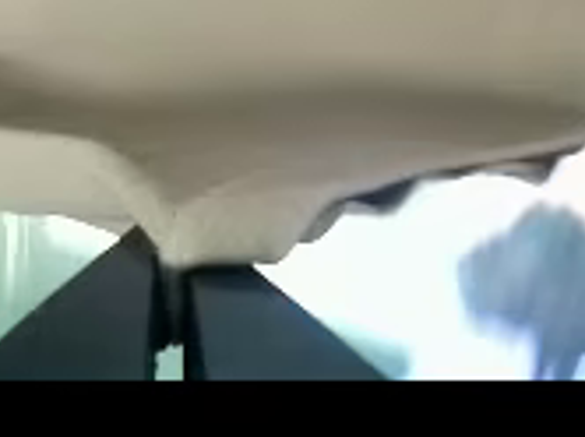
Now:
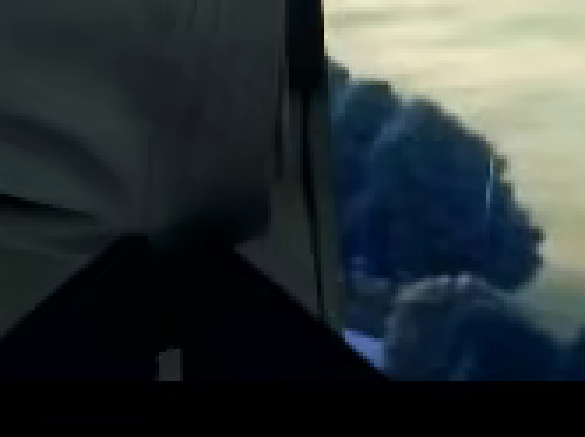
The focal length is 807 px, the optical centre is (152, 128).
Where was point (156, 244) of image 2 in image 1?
on the gripper
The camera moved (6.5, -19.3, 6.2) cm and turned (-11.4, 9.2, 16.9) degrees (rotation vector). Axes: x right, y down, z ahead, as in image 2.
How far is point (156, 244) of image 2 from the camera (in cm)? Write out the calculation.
Match in image 1: it moves with the camera, so can't triangulate
Depth: about 14.7 cm
